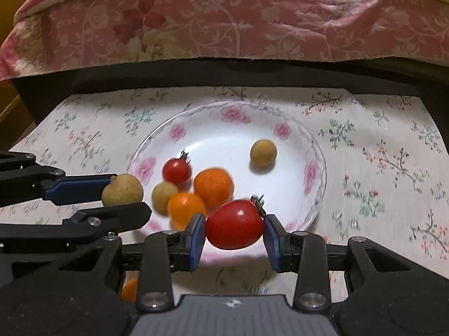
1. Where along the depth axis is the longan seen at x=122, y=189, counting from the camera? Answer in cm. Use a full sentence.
The longan seen at x=122, y=189 has a depth from the camera of 15.6 centimetres.
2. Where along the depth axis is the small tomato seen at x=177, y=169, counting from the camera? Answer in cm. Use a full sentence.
The small tomato seen at x=177, y=169 has a depth from the camera of 24.1 centimetres.
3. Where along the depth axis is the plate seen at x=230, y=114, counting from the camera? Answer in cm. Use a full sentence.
The plate seen at x=230, y=114 has a depth from the camera of 28.8 centimetres.
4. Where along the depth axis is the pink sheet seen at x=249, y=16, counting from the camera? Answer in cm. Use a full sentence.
The pink sheet seen at x=249, y=16 has a depth from the camera of 27.8 centimetres.
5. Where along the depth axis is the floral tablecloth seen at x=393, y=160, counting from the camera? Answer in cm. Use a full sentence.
The floral tablecloth seen at x=393, y=160 has a depth from the camera of 25.4 centimetres.
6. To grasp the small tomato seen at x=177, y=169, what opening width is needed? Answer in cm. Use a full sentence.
Measured across, the small tomato seen at x=177, y=169 comes to 2.7 centimetres.
